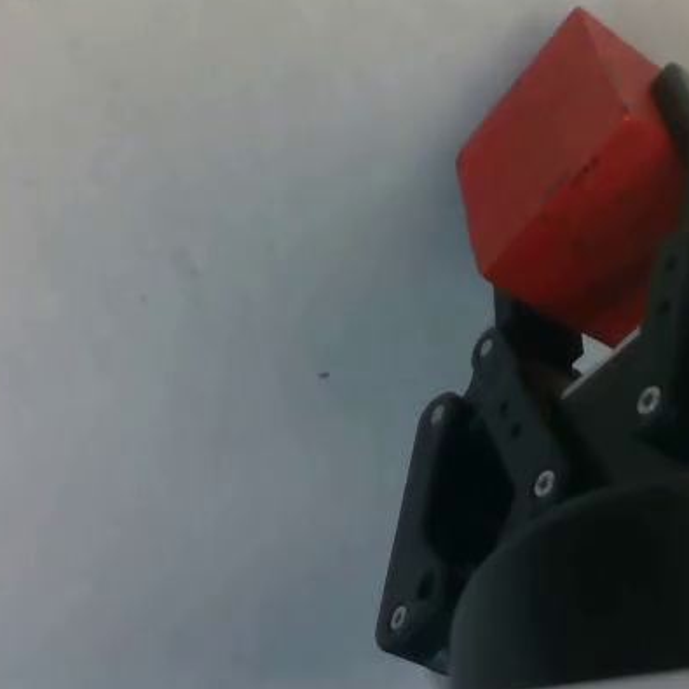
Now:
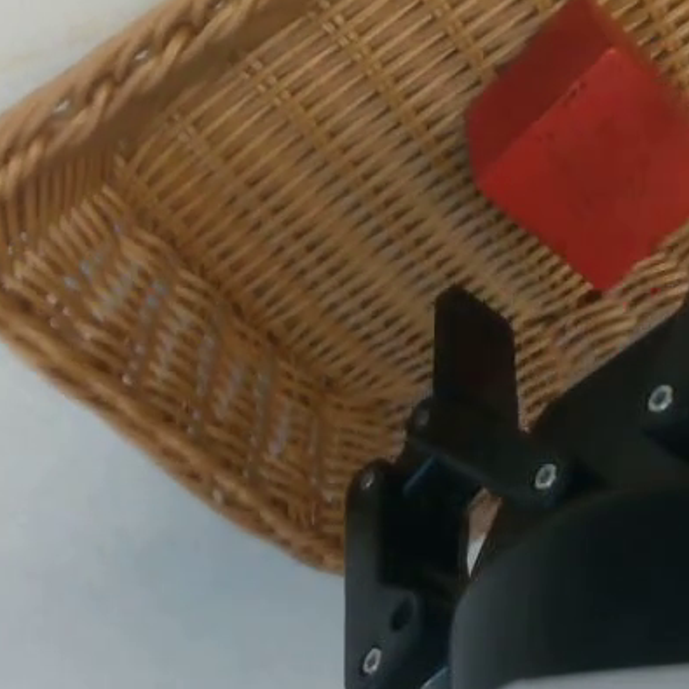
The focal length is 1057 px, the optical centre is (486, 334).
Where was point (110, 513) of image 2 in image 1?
out of view
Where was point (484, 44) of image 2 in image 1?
out of view
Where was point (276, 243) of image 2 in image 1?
out of view
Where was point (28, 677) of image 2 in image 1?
out of view
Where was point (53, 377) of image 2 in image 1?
out of view
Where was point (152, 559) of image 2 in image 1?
out of view
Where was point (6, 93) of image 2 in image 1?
out of view
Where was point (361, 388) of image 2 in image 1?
out of view
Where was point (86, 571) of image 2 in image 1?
out of view
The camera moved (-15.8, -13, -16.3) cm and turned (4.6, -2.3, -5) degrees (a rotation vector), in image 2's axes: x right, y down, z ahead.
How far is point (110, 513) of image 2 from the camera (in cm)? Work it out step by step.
Match in image 1: out of view, so can't triangulate
Depth by eye ≈ 41.0 cm
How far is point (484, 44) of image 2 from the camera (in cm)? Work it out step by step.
Match in image 1: out of view, so can't triangulate
Depth by eye ≈ 30.8 cm
